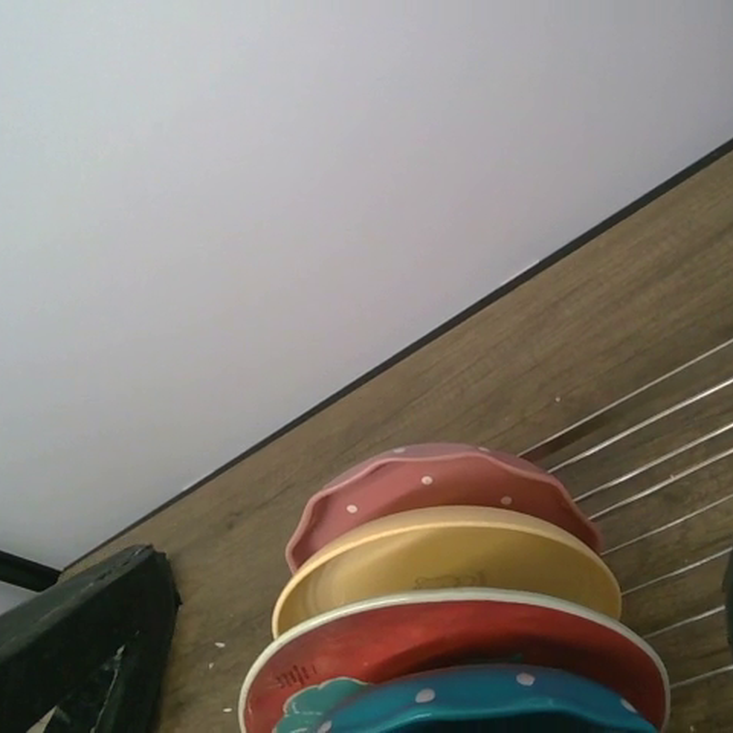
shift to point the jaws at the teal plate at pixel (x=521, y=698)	right: 3.0 cm and down: 14.6 cm
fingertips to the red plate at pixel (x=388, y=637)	21.1 cm
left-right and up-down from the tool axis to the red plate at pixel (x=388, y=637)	left: 2.7 cm and down: 16.5 cm
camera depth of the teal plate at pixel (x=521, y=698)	23.3 cm
